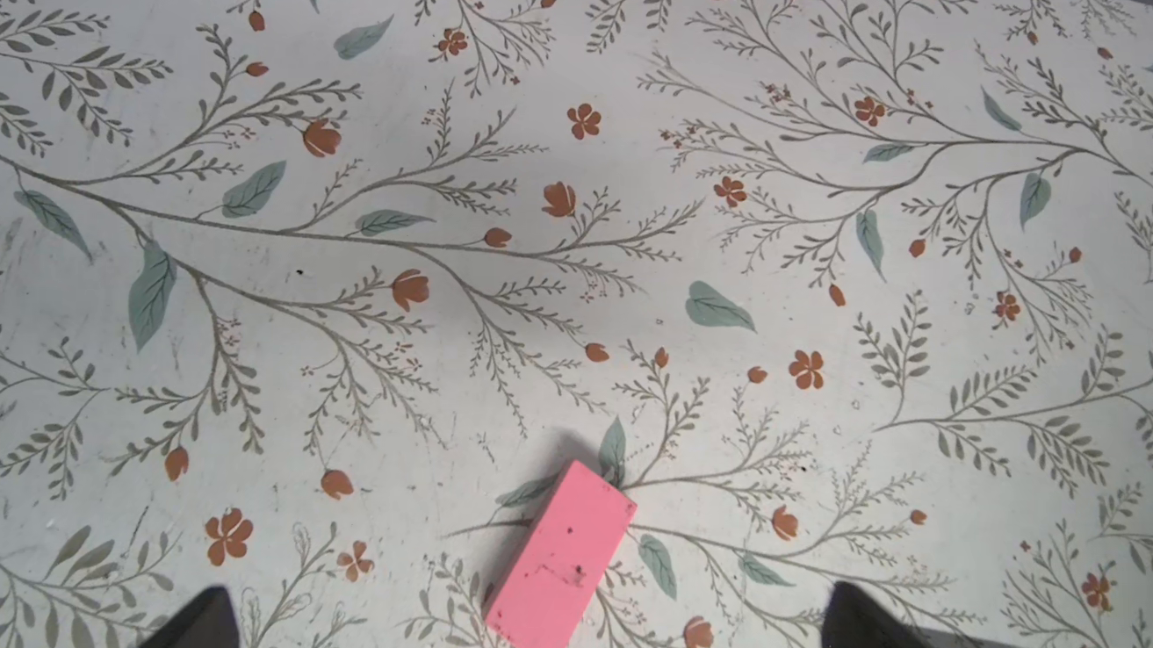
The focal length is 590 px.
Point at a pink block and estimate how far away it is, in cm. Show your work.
Pixel: (554, 579)
Edges: (525, 546), (598, 585)
Apparent size = √((598 − 525)² + (585 − 546)²) = 83 px
True size ≈ 2.9 cm
Depth = focal length × true size ÷ apparent size = 590 × 2.9 ÷ 83 = 20.6 cm
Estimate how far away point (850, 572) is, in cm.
23.5
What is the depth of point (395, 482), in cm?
22.3
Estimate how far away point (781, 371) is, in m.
0.254
